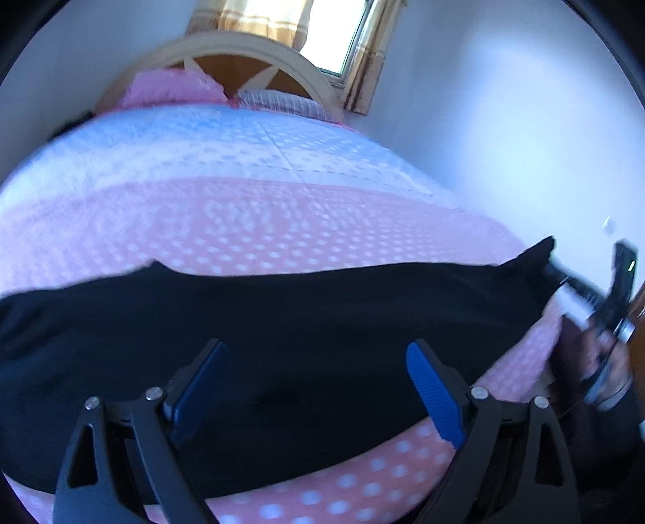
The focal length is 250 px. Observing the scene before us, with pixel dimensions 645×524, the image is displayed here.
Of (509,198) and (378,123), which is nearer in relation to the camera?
(509,198)

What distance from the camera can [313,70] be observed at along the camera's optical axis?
4.853 feet

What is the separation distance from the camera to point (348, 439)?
0.129m

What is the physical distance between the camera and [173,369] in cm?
12.5

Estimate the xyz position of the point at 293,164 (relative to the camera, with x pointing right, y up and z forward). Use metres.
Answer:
(-0.052, 0.241, 0.484)

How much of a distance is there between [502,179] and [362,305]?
6.052ft

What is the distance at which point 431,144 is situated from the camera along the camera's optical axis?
6.466 feet

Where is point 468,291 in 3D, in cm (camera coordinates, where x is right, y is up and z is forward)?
(19.2, -1.7, 27.5)

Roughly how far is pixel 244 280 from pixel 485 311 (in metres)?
0.280

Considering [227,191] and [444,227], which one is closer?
[227,191]

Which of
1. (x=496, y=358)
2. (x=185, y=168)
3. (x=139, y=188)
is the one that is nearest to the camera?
(x=496, y=358)

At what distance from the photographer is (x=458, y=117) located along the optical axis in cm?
163.7

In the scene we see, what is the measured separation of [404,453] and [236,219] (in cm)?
28.5

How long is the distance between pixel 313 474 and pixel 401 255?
27.8 cm

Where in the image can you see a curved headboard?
[258, 48]

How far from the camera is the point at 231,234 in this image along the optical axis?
0.253 m

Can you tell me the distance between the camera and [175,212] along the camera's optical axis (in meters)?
0.253

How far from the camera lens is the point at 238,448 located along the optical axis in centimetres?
10.6
